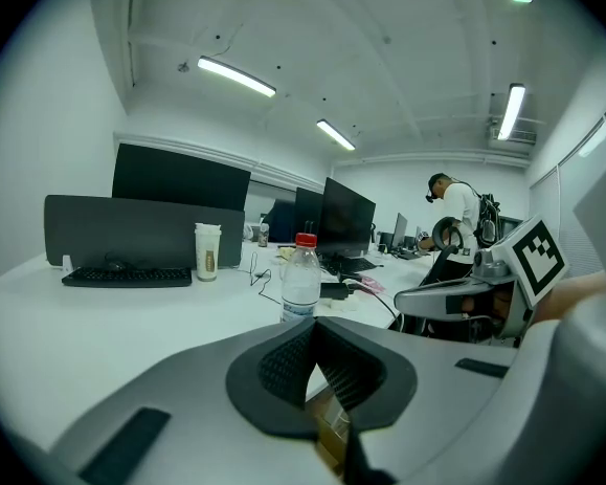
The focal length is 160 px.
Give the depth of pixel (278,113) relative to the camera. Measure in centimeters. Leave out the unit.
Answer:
282
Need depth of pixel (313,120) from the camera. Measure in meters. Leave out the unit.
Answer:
3.05
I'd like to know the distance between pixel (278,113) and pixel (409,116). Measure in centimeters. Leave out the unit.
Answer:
273
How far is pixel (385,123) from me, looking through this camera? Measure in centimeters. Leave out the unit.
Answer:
273
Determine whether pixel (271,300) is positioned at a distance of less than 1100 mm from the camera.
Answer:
Yes.
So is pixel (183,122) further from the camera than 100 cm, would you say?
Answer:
Yes.
